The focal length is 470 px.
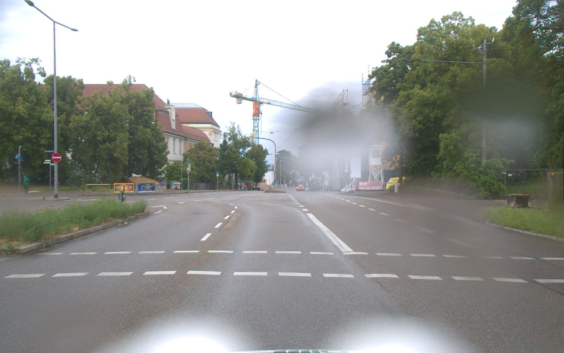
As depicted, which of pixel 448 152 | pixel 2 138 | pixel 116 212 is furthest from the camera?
pixel 2 138

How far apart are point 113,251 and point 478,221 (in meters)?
13.5

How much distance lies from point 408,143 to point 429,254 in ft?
100

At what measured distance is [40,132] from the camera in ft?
161

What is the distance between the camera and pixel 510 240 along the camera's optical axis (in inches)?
495

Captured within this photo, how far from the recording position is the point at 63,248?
1166 centimetres

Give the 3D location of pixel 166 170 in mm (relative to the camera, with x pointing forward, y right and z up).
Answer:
(64160, -16300, 358)

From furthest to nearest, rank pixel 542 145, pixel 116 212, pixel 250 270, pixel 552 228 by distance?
pixel 542 145 → pixel 116 212 → pixel 552 228 → pixel 250 270

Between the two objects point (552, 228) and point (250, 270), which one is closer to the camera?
point (250, 270)

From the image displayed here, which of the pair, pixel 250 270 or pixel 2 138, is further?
pixel 2 138

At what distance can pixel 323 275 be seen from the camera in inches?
291

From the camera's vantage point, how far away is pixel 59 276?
24.1 ft

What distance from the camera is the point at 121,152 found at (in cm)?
5181

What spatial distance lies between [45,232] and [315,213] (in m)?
11.8

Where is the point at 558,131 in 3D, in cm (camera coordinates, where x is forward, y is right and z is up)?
(2018, 1158, 168)

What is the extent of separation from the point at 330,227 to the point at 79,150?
166 ft

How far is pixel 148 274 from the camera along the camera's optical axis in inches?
292

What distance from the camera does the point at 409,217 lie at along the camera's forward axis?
19.3 meters

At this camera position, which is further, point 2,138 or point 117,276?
point 2,138

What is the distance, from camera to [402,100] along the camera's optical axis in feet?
136

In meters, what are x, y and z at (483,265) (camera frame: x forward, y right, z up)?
(8.71, 3.63, -1.60)

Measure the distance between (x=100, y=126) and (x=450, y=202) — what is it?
3589 centimetres

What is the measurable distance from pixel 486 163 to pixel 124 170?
138ft
